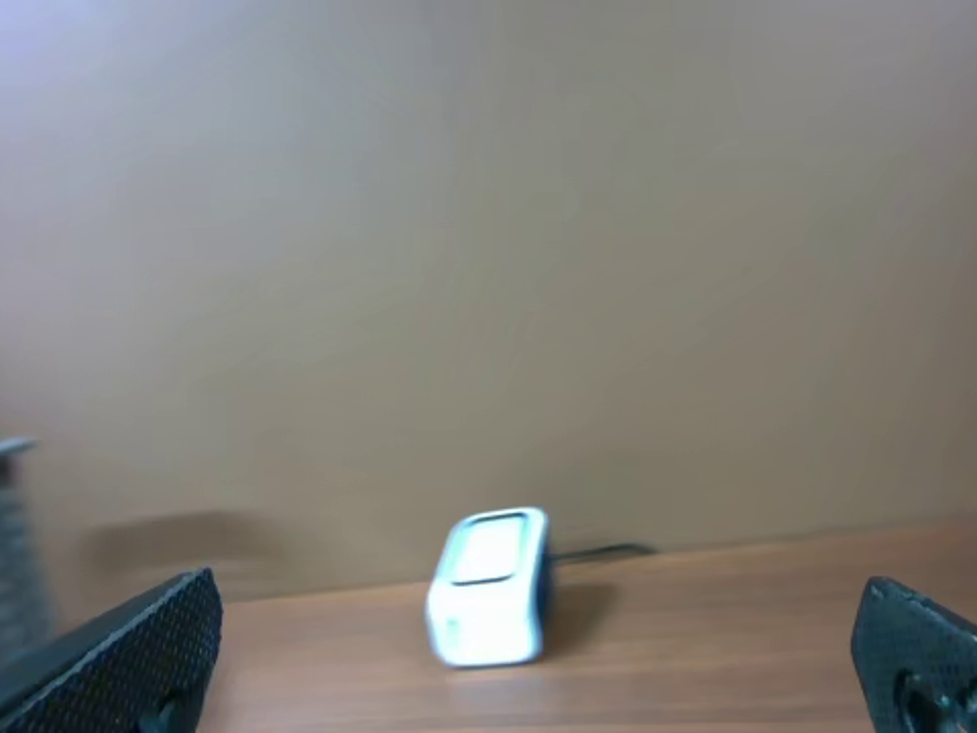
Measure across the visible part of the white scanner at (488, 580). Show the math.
Physical span: about 13.3 cm
Edge pixels: (488, 514), (488, 664)
Apparent span = 664 - 514 = 150 px
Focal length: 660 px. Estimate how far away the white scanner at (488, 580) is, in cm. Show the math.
Distance from the camera = focal length * physical span / apparent span = 660 * 13.3 / 150 = 58.5 cm
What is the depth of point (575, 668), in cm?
51.2
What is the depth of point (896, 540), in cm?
56.0
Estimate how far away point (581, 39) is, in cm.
57.9
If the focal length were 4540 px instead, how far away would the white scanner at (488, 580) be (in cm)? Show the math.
Distance from the camera = focal length * physical span / apparent span = 4540 * 13.3 / 150 = 402.5 cm
